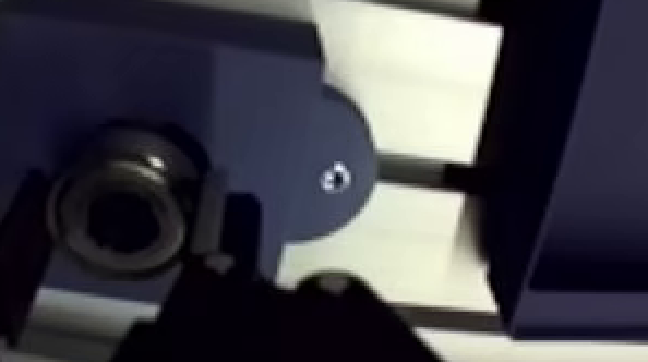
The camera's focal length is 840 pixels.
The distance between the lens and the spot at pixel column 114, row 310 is 0.25m.
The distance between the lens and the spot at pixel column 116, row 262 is 0.18m.
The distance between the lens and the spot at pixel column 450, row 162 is 0.23m.
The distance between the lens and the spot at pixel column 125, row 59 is 0.18m.
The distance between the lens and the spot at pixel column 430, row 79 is 0.22m.
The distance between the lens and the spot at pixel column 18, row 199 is 0.16m.
